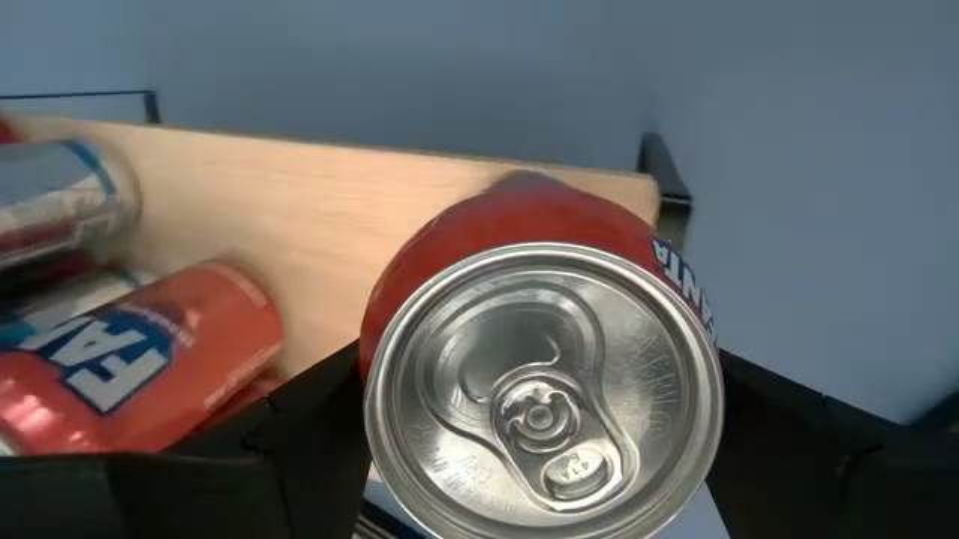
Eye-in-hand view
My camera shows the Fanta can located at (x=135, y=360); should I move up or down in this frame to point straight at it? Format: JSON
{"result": "down"}

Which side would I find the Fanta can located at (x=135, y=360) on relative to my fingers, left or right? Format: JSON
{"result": "left"}

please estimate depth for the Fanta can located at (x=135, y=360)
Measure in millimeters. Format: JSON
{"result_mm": 189}

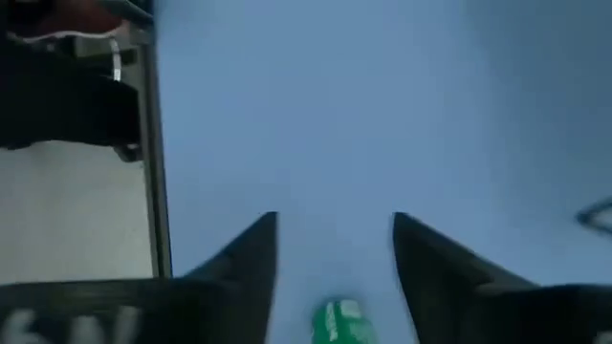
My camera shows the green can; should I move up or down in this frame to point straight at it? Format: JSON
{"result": "down"}

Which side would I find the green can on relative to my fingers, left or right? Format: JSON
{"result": "right"}

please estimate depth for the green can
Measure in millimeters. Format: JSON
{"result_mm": 261}

